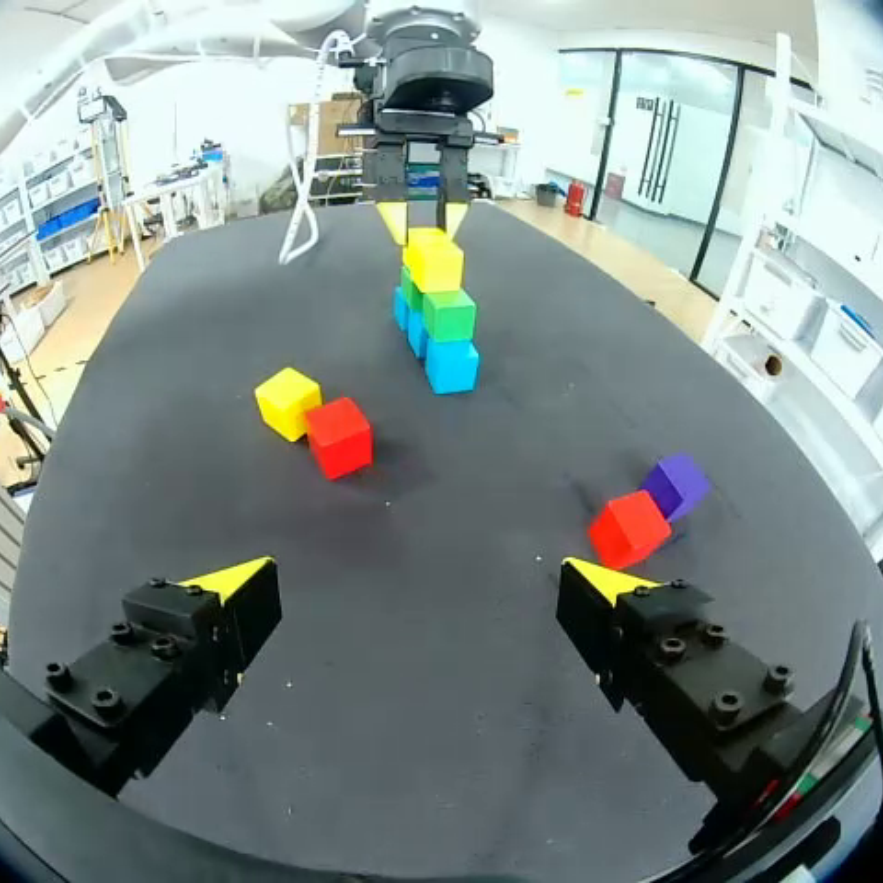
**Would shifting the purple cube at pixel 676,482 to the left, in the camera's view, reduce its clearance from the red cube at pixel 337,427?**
Yes

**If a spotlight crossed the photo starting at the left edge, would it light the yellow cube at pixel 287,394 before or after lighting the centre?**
Before

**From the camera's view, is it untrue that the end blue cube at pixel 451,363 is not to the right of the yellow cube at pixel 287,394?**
Yes

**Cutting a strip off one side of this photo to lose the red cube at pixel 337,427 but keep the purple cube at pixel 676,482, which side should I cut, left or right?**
Left

